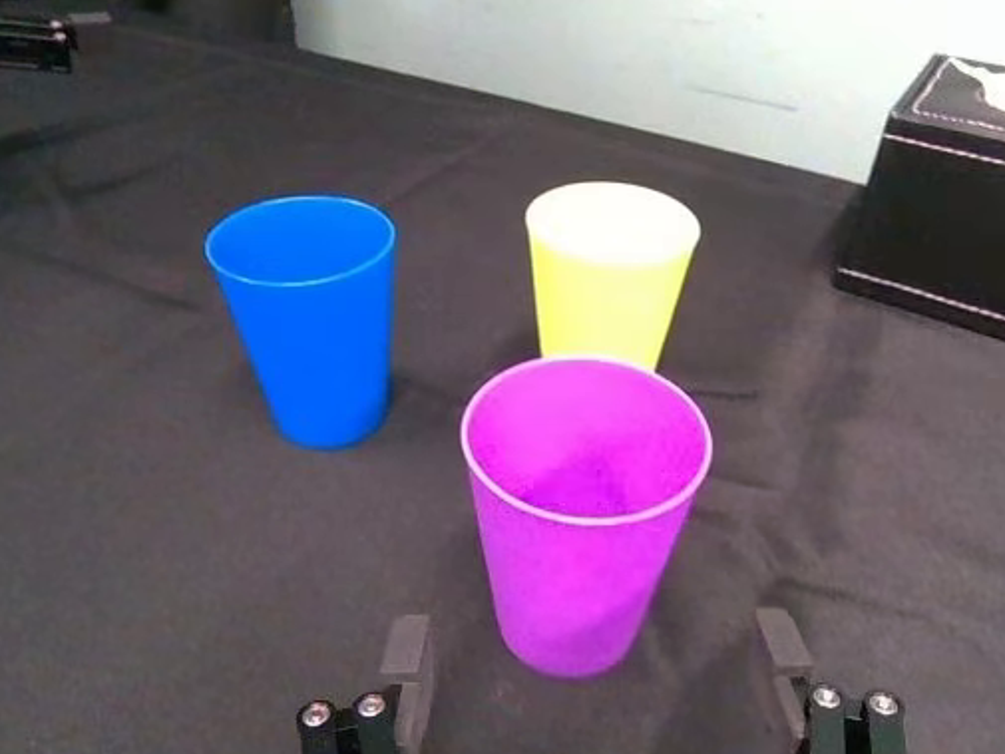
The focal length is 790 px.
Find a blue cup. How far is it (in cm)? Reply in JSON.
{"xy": [307, 315], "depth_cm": 25.8}
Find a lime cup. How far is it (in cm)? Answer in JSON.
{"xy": [609, 271], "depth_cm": 26.8}
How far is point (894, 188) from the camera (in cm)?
37.9
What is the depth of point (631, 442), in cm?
23.5
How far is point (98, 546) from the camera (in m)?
0.267
